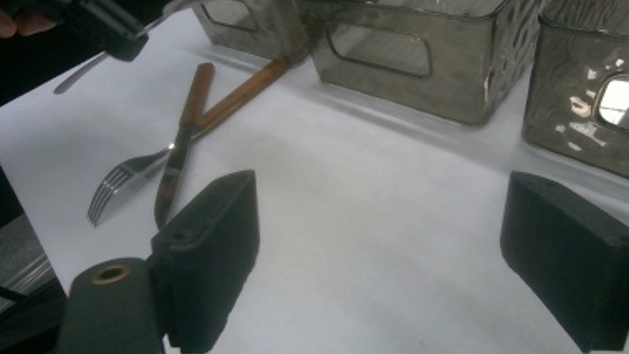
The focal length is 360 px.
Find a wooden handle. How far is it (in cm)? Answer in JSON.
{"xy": [275, 68], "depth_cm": 32.7}
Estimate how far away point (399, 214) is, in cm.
20.6
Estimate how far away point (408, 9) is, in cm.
19.9
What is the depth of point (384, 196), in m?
0.22
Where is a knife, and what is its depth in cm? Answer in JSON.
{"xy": [191, 121], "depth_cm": 29.9}
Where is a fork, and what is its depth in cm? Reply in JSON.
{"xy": [136, 167], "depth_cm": 27.0}
